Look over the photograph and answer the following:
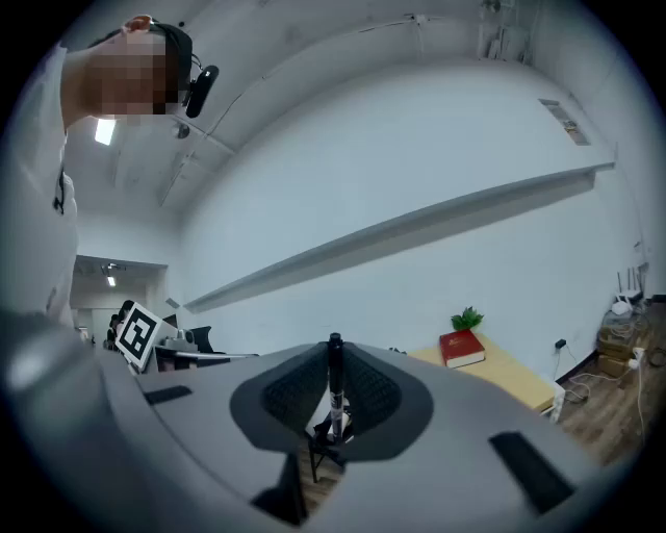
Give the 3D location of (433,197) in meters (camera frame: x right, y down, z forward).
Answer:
(0.519, -0.364, 0.708)

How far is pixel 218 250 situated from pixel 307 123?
1511 mm

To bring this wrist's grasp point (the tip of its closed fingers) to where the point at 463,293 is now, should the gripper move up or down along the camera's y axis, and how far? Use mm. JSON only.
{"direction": "down", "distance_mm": 99}

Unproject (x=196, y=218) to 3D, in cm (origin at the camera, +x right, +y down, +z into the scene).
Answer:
(-199.3, -69.9, 178.0)

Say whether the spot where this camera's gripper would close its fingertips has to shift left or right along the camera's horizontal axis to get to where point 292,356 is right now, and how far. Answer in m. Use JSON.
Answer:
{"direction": "left", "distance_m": 0.019}

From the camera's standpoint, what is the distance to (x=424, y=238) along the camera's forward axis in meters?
0.86

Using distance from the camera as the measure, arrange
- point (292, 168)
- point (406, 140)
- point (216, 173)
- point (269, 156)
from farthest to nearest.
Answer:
point (216, 173), point (269, 156), point (292, 168), point (406, 140)

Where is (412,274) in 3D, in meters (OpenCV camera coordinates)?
(0.460, 0.046, 0.872)

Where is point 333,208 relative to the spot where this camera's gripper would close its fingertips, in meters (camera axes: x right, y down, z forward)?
(0.001, -0.406, 0.819)

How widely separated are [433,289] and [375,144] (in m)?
0.99

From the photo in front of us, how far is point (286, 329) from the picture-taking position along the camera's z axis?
1.18 metres

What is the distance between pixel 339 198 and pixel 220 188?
1.66 meters

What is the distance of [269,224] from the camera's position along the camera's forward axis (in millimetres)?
1129

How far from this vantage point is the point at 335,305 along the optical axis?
103.9 centimetres

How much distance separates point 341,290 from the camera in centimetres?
103.2

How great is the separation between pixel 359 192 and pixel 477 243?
767 mm

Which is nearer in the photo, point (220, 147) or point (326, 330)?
point (326, 330)

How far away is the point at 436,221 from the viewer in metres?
0.83

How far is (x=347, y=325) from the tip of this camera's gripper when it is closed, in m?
0.95

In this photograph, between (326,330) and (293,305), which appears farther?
(293,305)

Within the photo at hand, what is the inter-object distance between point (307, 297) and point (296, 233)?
0.46 metres

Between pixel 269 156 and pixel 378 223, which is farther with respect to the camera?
pixel 269 156

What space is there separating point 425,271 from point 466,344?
17.67 inches

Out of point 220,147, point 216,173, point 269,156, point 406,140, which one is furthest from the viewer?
point 216,173

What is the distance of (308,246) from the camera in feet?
3.17

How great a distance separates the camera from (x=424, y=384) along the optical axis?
0.178 ft

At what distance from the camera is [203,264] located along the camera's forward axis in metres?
1.53
